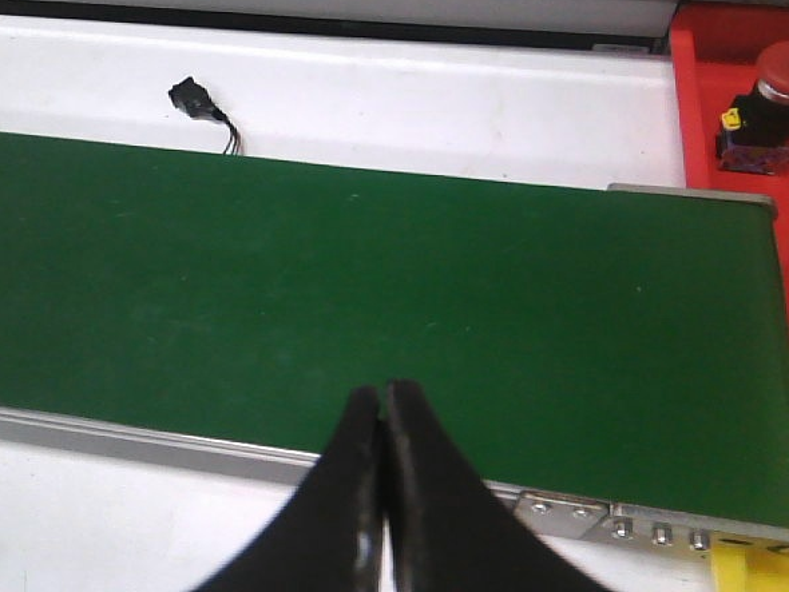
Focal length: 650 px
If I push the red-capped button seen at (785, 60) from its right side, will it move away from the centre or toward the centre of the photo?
toward the centre
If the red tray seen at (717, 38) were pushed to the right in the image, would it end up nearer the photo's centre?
no
